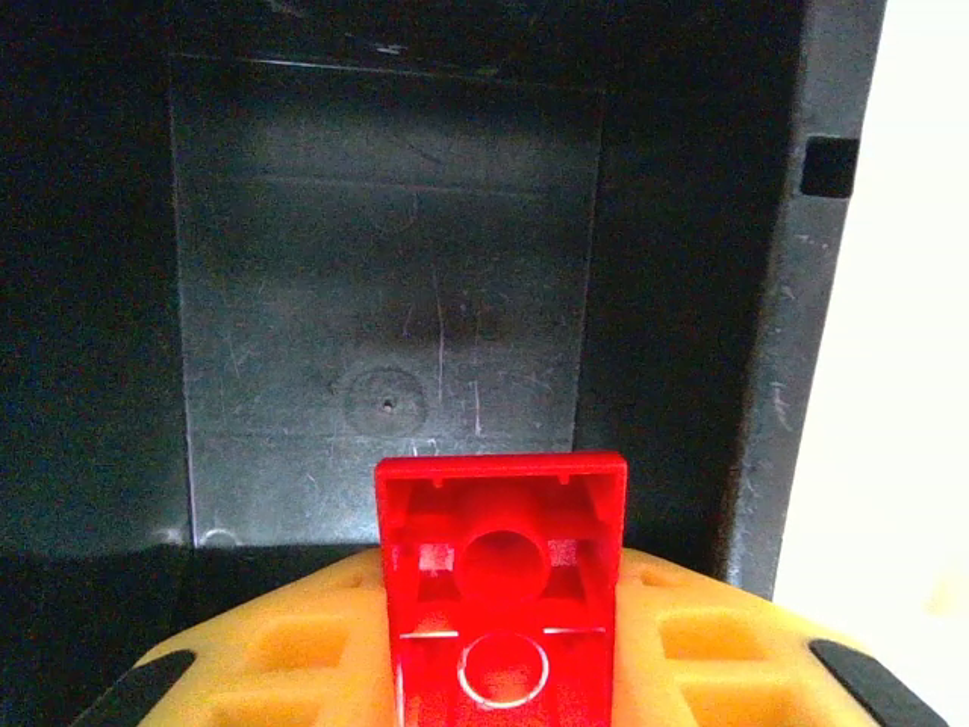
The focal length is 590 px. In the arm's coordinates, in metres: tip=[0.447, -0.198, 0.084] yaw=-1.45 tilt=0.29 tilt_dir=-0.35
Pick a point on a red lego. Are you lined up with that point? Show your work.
Red lego: pixel (503, 544)
Going straight down, the gripper lands at: (500, 580)
Gap right in the image ≈ -0.002 m
Gap up in the image ≈ 0.014 m
Image right, in the arm's axes = (cos(yaw), sin(yaw)) = (cos(-1.45), sin(-1.45)) = (0.121, -0.993)
Image up, in the arm's axes = (-sin(yaw), cos(yaw)) = (0.993, 0.121)
Move = gap right × image right + gap up × image up = -0.002 × (0.121, -0.993) + 0.014 × (0.993, 0.121) = (0.014, 0.004) m
Target = tip + move = (0.447, -0.198) + (0.014, 0.004) = (0.461, -0.194) m
Distance to move = √(0.014² + 0.004²) = 0.015 m
Lined up (within 0.02 m)? 0.015 < 0.02, so yes
